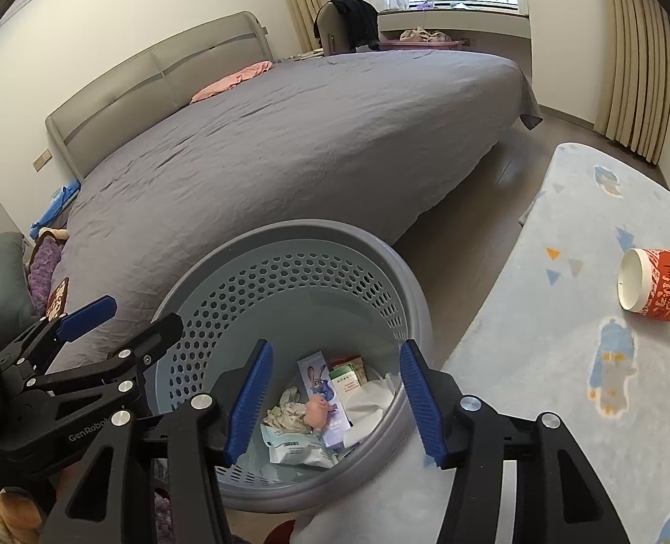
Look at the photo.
Tell me the distance from the viewpoint to pixel (486, 372).
16.4 cm
Tell me the distance from the viewpoint to pixel (218, 420).
7.1 cm
Tell me the distance from the viewpoint to pixel (483, 208).
94.7 cm
Tell me the distance from the viewpoint to pixel (247, 229).
36.6 cm
Tell me the distance from the viewpoint to pixel (371, 219).
51.8 cm
